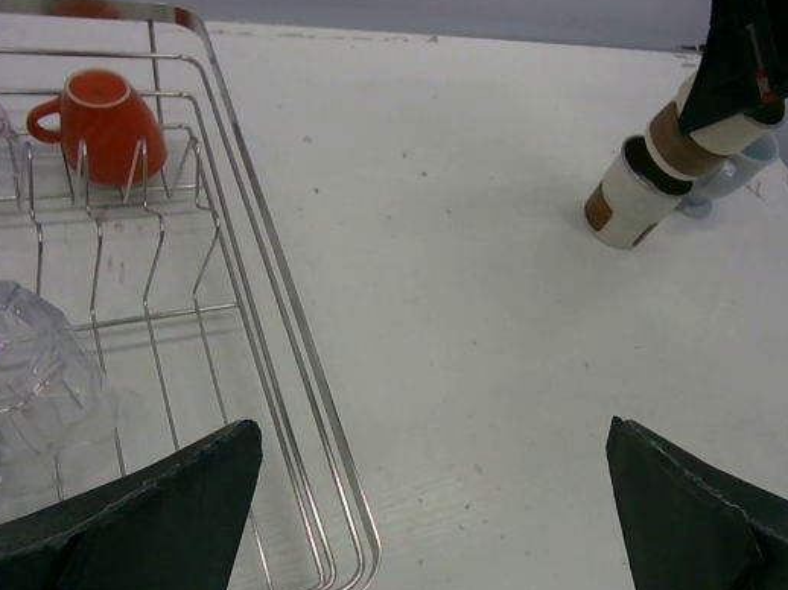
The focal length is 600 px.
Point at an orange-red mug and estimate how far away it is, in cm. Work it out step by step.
Pixel: (105, 114)
Opposite edges: (69, 163), (142, 99)
Span in the image = sqrt((142 - 69)^2 + (163 - 99)^2) = 97 px
Real span: about 6.6 cm
Distance from the camera = focal length * real span / span in the image = 600 * 6.6 / 97 = 40.8 cm
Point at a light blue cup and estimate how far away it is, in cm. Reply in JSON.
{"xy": [744, 171], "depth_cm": 58.7}
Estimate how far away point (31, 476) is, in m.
0.333
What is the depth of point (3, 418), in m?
0.247
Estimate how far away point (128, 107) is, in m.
0.380
